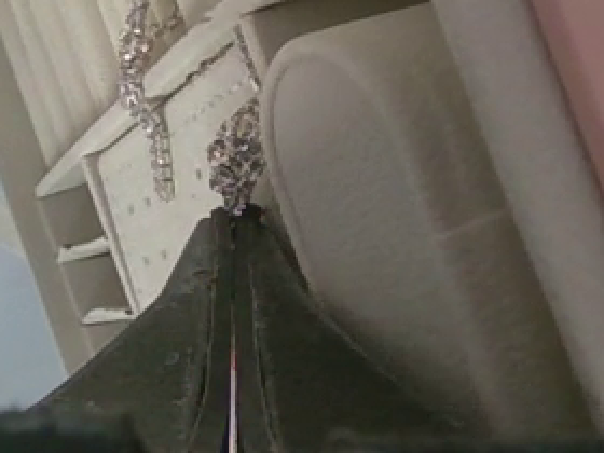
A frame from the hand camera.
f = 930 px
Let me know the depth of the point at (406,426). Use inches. around 3.1 in
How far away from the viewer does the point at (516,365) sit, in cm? around 8.8 cm
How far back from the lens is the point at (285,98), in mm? around 106 mm
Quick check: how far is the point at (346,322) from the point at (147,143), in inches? around 3.4 in
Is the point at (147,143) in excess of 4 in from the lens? yes
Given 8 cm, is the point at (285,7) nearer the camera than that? no
